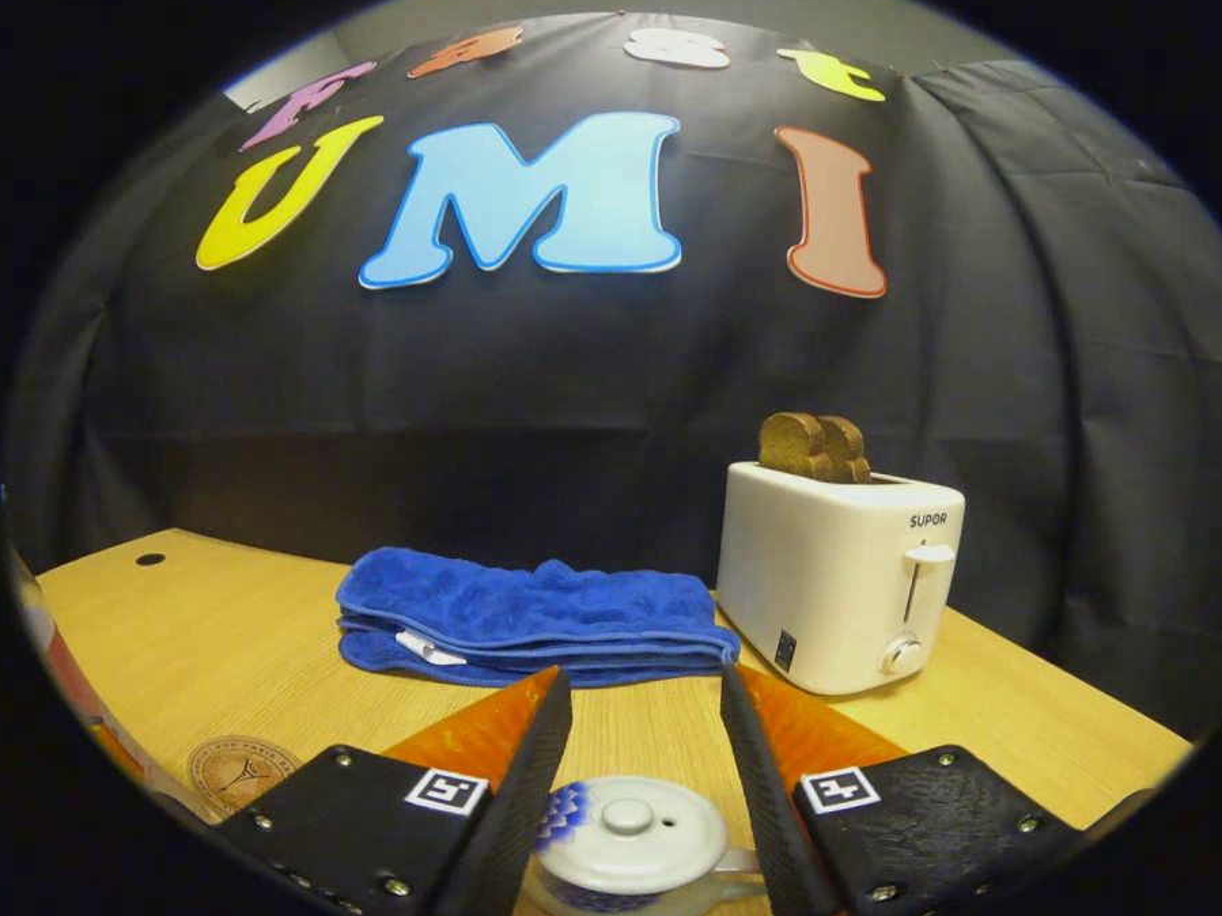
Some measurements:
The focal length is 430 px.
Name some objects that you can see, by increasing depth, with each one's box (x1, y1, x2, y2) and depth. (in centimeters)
white toaster: [715, 462, 964, 694]; 23.4 cm
blue towel: [337, 548, 739, 688]; 29.4 cm
brown bread slice: [817, 416, 871, 484]; 31.5 cm
colourful letter cutout: [359, 113, 681, 289]; 37.8 cm
colourful letter cutout: [775, 126, 886, 298]; 43.6 cm

